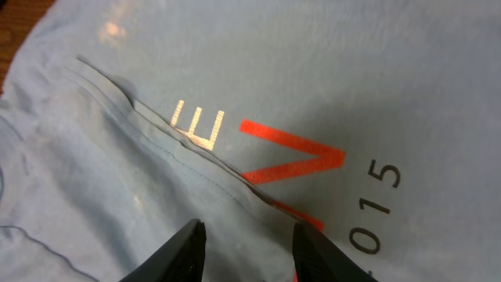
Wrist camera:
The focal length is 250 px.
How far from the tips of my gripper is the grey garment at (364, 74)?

3.7 inches.

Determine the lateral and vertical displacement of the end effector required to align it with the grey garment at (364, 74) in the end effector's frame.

2.3 inches to the right; 1.9 inches up.

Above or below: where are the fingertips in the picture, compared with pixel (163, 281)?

Above.

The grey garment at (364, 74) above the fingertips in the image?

Yes.

